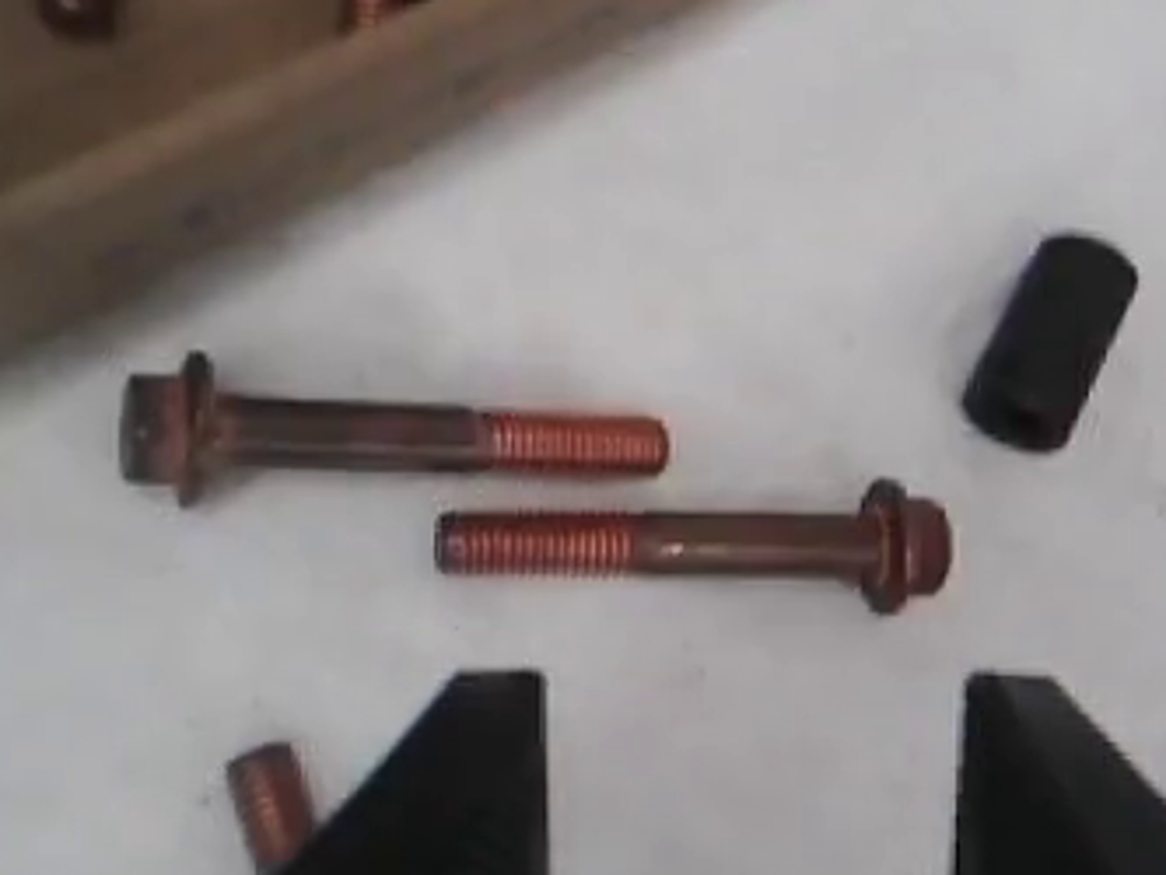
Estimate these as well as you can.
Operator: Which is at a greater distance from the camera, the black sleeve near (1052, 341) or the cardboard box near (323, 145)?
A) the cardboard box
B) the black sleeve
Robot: B)
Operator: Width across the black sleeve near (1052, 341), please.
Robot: 18 millimetres
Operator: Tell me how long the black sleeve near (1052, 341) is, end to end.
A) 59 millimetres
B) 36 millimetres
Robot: B)
